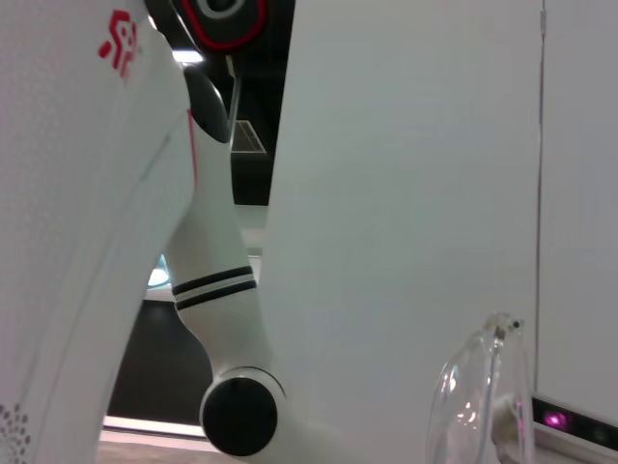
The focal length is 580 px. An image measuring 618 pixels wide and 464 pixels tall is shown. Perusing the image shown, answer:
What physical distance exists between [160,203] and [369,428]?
1.731ft

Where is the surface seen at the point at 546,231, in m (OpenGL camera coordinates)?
(0.308, 0.003, -0.786)

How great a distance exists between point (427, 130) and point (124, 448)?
471.5 centimetres

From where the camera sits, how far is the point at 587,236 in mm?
773

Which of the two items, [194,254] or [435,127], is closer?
[194,254]

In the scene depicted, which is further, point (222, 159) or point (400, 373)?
point (400, 373)

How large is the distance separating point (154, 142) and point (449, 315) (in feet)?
1.80

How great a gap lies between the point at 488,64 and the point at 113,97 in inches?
27.51

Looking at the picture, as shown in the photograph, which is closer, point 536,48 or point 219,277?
point 219,277

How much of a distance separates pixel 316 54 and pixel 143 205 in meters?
0.65

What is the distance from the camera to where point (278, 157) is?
887mm

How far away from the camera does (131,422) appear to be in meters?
5.03

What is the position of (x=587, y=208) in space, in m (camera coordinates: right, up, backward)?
(0.361, 0.034, -0.781)

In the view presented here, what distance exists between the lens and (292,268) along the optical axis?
842 mm

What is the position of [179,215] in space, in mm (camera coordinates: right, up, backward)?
(-90, 13, -387)

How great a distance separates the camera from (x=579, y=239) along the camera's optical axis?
0.78 metres

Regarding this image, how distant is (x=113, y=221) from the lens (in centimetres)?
30.2

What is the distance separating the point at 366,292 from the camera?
0.81m

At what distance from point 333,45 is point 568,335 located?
0.54m

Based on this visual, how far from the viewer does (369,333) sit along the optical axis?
2.626 feet

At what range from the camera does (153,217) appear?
0.35m
